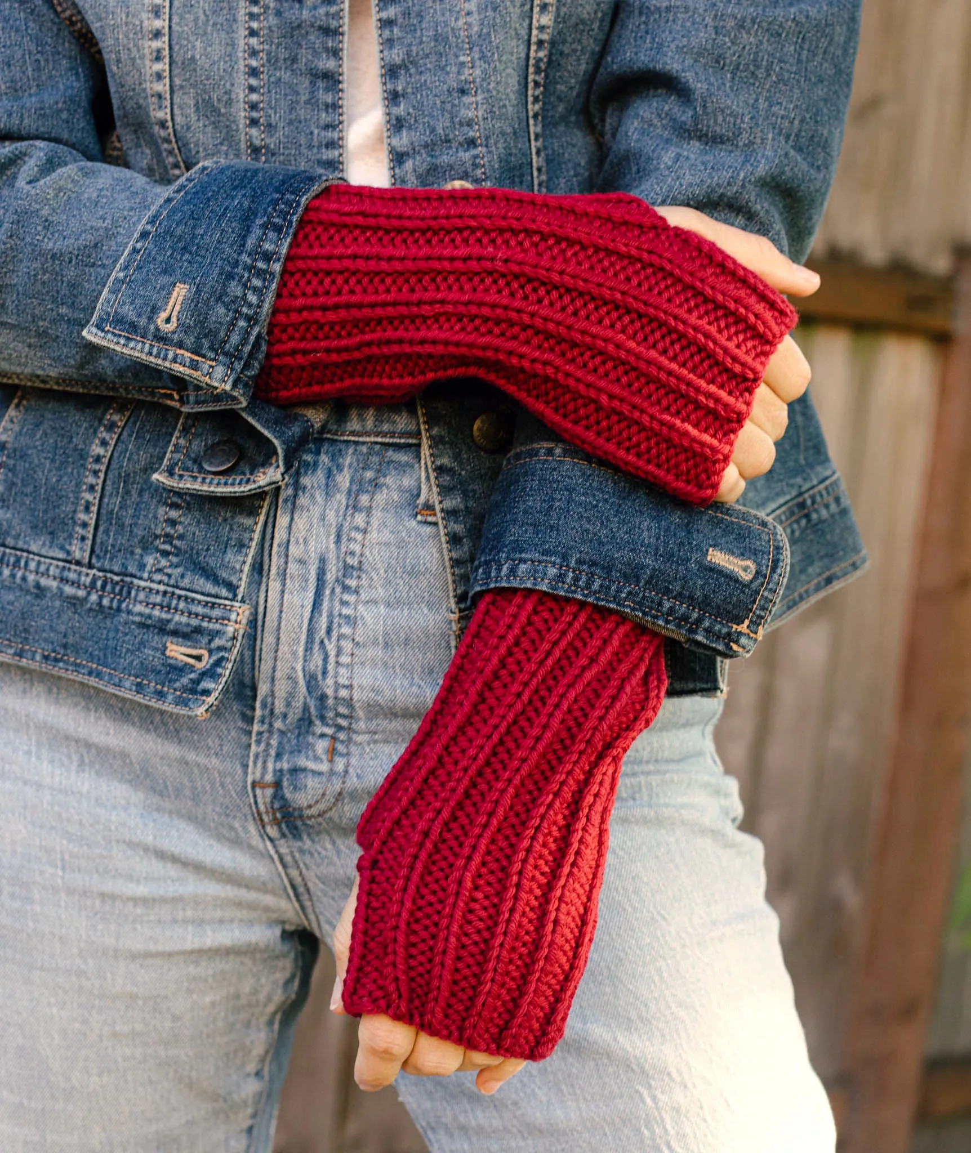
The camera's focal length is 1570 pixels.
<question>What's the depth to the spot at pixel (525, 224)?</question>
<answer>Roughly 0.629 m.</answer>
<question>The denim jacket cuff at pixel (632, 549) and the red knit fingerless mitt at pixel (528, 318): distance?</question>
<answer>Roughly 0.101 m.</answer>
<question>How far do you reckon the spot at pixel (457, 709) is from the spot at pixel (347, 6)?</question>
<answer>Roughly 0.315 m.</answer>
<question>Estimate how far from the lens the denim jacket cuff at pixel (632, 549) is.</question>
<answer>Roughly 0.624 m.</answer>
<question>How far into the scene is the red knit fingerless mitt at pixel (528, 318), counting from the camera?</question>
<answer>Roughly 0.625 m.</answer>
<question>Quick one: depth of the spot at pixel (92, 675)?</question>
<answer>Roughly 0.679 m.</answer>
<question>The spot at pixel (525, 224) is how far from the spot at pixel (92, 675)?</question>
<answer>Roughly 0.267 m.</answer>
